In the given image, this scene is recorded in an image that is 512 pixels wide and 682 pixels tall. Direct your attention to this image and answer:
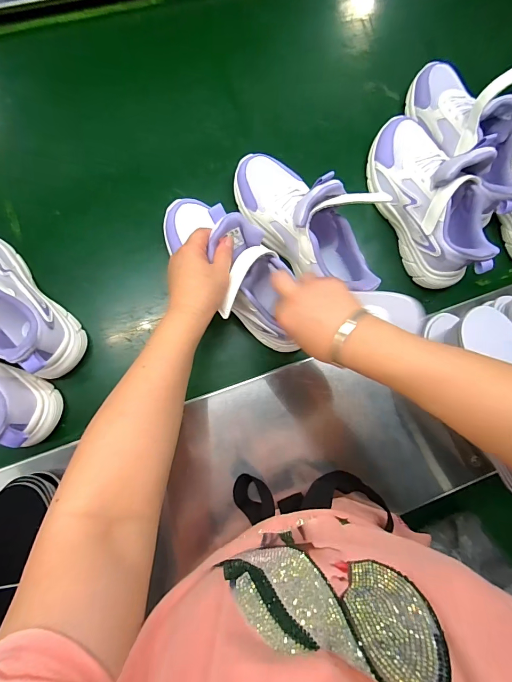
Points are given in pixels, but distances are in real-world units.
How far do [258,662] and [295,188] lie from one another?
0.450 metres

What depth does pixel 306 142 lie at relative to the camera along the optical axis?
518mm

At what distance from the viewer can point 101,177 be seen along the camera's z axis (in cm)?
48.3

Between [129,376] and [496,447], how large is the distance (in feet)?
0.953

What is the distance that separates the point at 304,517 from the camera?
0.326m

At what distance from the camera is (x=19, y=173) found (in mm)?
467

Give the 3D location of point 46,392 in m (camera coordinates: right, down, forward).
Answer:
(-0.253, 0.063, 0.433)

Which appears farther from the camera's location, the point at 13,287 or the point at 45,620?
the point at 13,287

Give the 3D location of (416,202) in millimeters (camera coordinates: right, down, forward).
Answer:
(215, -185, 477)

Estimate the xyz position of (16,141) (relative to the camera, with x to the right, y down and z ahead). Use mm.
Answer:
(-310, -258, 463)

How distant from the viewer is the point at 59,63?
0.481m

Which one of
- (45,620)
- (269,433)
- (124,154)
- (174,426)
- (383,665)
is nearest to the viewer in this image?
(383,665)

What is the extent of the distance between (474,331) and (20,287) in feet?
1.684

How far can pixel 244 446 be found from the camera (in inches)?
23.56

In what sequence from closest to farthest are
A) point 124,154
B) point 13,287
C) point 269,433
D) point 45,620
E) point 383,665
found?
point 383,665
point 45,620
point 13,287
point 124,154
point 269,433

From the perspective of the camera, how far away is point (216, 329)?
50.8 centimetres

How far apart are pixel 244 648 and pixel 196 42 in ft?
2.294

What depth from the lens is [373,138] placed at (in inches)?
20.80

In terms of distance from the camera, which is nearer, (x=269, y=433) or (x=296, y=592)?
(x=296, y=592)

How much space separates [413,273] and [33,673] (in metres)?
0.552

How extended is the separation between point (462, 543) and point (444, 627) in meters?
1.158

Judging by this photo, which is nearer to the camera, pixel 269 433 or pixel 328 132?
pixel 328 132

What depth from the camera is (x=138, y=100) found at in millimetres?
503
